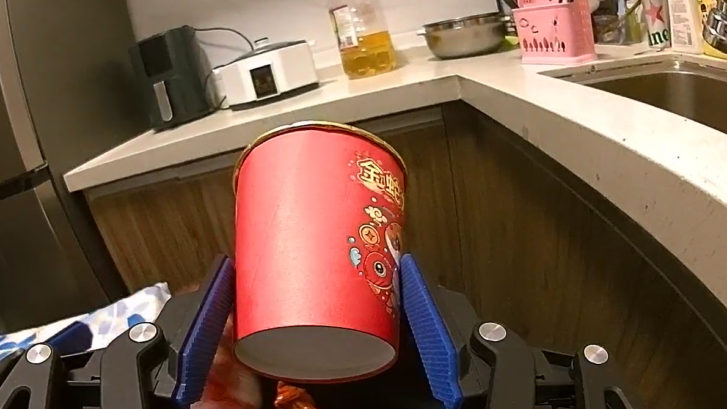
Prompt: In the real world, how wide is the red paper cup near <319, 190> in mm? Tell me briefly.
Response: Something like 54 mm.

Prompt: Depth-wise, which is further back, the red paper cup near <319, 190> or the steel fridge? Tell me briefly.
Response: The steel fridge, by depth.

